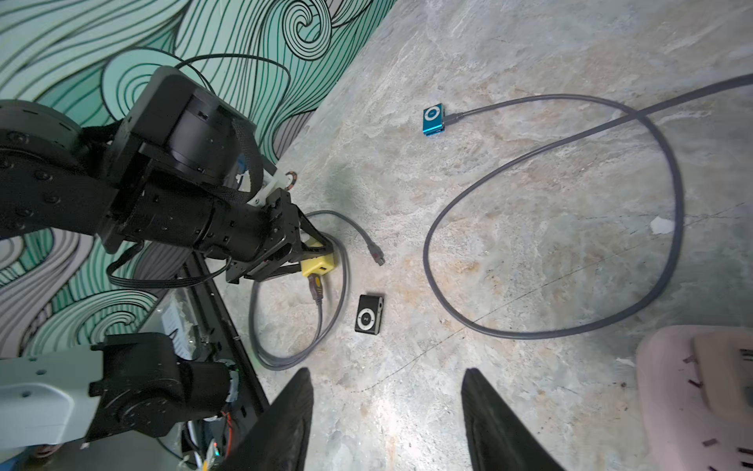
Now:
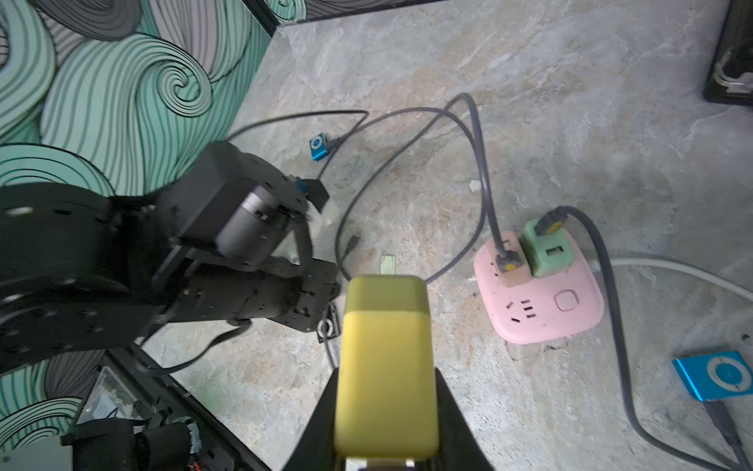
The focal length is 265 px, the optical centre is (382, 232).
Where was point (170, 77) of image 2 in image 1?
[296, 12]
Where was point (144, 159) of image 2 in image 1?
[254, 92]
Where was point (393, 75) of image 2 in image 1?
[556, 47]
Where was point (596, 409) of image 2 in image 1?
out of view
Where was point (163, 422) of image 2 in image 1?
[211, 356]
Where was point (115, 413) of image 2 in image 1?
[177, 325]
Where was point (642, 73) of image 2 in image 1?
out of view
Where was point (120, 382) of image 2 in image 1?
[188, 298]
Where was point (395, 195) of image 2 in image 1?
[524, 204]
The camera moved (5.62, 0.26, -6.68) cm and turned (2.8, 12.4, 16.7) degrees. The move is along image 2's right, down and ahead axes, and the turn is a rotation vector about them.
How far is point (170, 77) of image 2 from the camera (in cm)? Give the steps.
Match in image 1: (296, 12)
Lens distortion: small, but non-square pixels can throw off triangulation
Depth: about 50.9 cm
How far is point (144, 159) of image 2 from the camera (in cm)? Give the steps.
Match in image 1: (254, 92)
Lens distortion: small, but non-square pixels can throw off triangulation
Depth: about 50.3 cm
